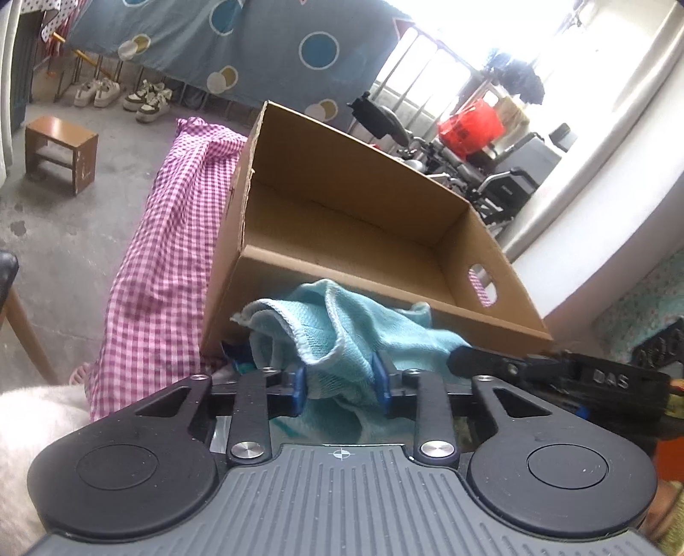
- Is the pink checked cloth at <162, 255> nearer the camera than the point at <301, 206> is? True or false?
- True
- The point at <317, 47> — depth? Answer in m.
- ~1.242 m
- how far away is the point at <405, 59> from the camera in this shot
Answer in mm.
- ~1412 mm
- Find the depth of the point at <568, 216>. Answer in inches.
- ~36.2 in
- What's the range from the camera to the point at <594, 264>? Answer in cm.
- ~80.6 cm
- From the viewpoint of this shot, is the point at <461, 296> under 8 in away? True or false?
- False
